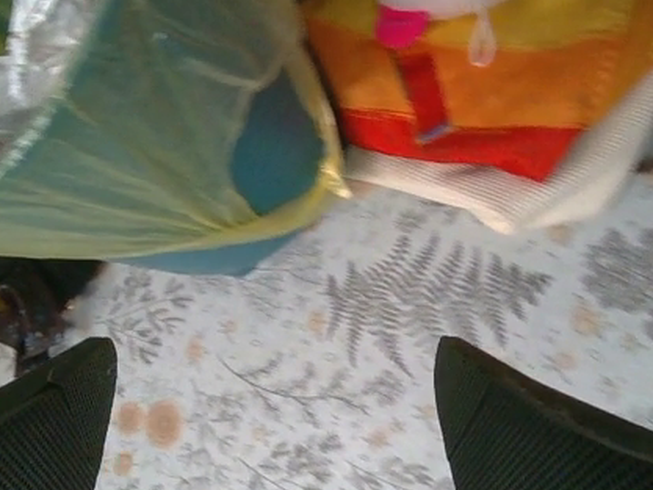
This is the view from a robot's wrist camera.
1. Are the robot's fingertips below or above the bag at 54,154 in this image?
below
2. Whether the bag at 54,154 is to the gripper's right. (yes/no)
no
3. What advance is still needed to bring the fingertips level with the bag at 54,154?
111 mm
